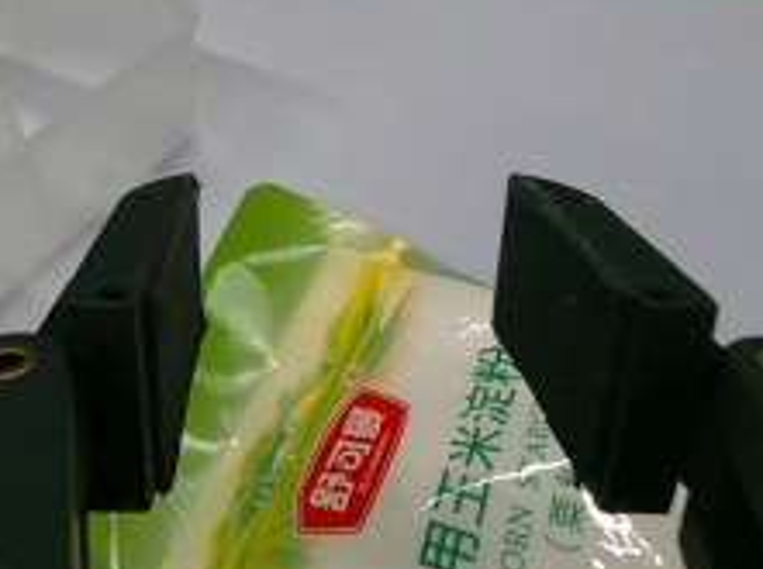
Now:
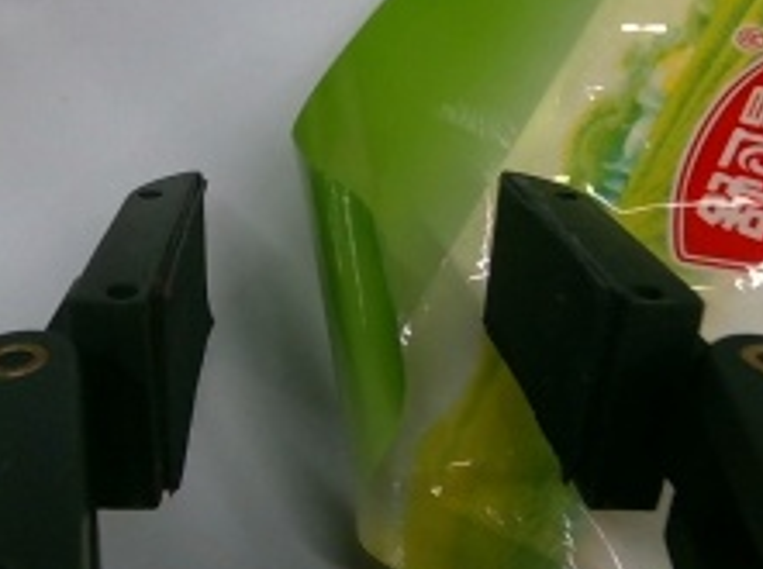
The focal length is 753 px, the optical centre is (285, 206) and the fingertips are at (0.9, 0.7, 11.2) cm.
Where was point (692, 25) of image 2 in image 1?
[321, 371]
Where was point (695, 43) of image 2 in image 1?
[322, 383]
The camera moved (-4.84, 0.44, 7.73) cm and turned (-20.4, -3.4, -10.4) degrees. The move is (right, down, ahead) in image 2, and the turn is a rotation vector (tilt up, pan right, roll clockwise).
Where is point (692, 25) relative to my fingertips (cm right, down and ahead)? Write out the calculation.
Same point in image 1: (321, 371)
Lens distortion: small
With the camera's turn undone = (321, 371) rotated by (20.4, 3.4, 10.4) degrees = (360, 109)
Disparity in x = 360 − 692 = -332 px
Pixels from centre = 360 − 285 = 75 px
Depth = (focal length × move right − pixels from centre × move ahead) / disparity = (753 × (-4.84) − 75 × 7.73) / (-332) = (-3644.52 − 579.75) / (-332) = -4224.27 / (-332) = 12.7 cm
Right of the camera = (x − centre x) × depth / focal length = (692 − 285) × 12.7 / 753 = 6.9 cm
Down from the camera = (y − centre y) × depth / focal length = (25 − 206) × 12.7 / 753 = -3.1 cm
Offset = (right, down, depth) − fingertips = (6.9, -3.1, 12.7) − (0.9, 0.7, 11.2) = (6.0, -3.8, 1.5) cm
Would closing now pinch that exact spot? no
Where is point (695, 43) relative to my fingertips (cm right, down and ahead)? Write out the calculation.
Same point in image 1: (322, 383)
Lens distortion: small
With the camera's turn undone = (322, 383) rotated by (20.4, 3.4, 10.4) degrees = (358, 121)
Disparity in x = 358 − 695 = -337 px
Pixels from centre = 358 − 285 = 73 px
Depth = (focal length × move right − pixels from centre × move ahead) / disparity = (753 × (-4.84) − 73 × 7.73) / (-337) = (-3644.52 − 564.29) / (-337) = -4208.81 / (-337) = 12.5 cm
Right of the camera = (x − centre x) × depth / focal length = (695 − 285) × 12.5 / 753 = 6.8 cm
Down from the camera = (y − centre y) × depth / focal length = (43 − 206) × 12.5 / 753 = -2.7 cm
Offset = (right, down, depth) − fingertips = (6.8, -2.7, 12.5) − (0.9, 0.7, 11.2) = (5.9, -3.4, 1.3) cm
Would closing now pinch that exact spot? no
